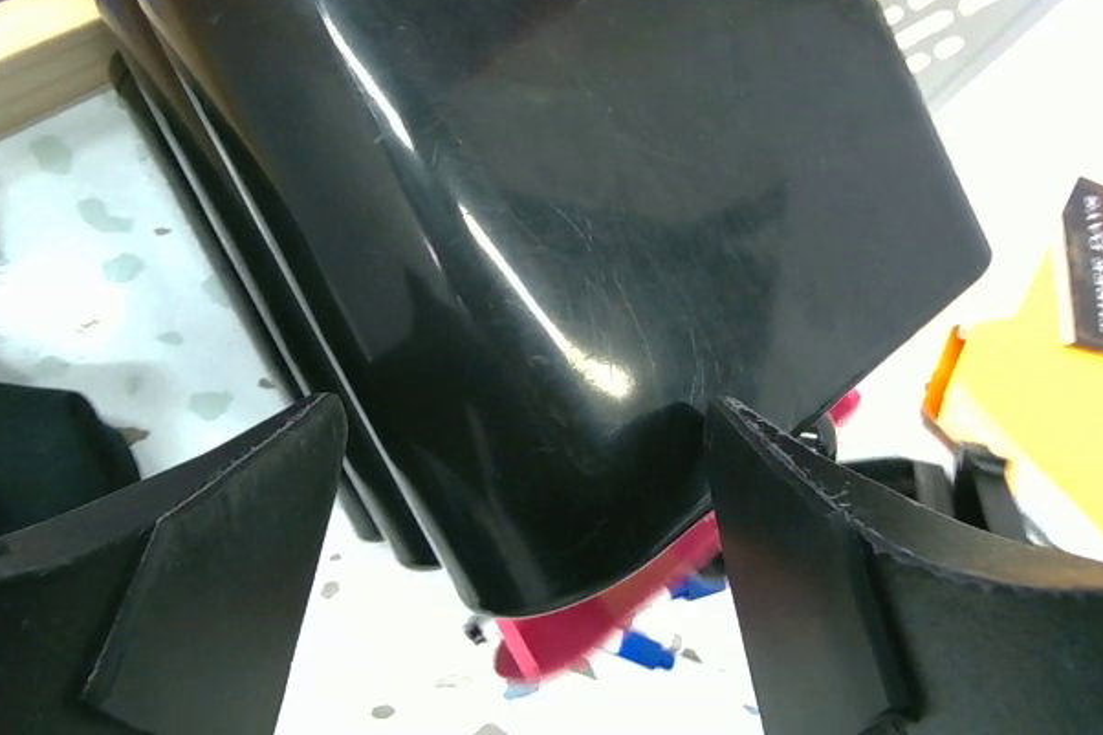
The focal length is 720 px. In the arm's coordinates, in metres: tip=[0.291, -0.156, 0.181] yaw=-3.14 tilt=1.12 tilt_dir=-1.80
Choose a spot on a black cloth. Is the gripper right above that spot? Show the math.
Black cloth: pixel (43, 459)
Where the gripper would land: (521, 418)
Offset right in the image ≈ -0.099 m
Offset up in the image ≈ -0.009 m
Image right, in the arm's axes = (cos(yaw), sin(yaw)) = (cos(-3.14), sin(-3.14)) = (-1.000, -0.002)
Image up, in the arm's axes = (-sin(yaw), cos(yaw)) = (0.002, -1.000)
Move = offset right × image right + offset up × image up = -0.099 × (-1.000, -0.002) + (-0.009) × (0.002, -1.000) = (0.099, 0.009) m
Goal = tip + move = (0.291, -0.156) + (0.099, 0.009) = (0.390, -0.147) m
Distance to move = √(0.099² + 0.009²) = 0.099 m
Lined up (within 0.02 m)? 0.099 ≥ 0.02, so no
